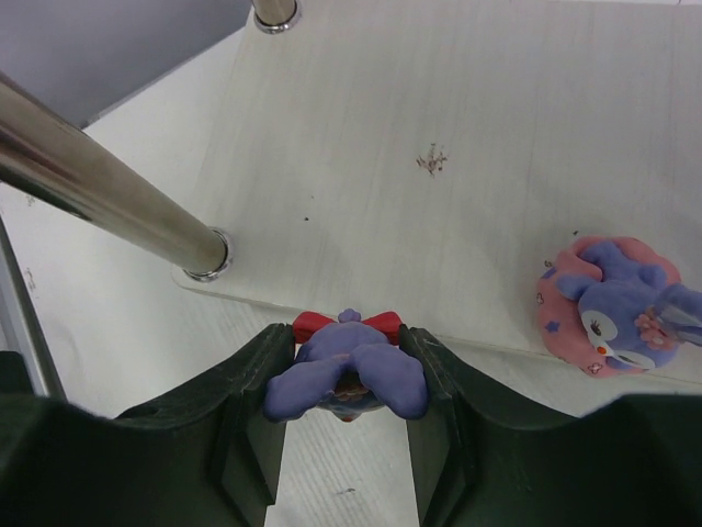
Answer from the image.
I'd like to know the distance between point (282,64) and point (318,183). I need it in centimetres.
about 8.4 centimetres
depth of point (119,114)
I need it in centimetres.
about 35.0 centimetres
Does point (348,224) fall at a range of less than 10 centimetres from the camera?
no
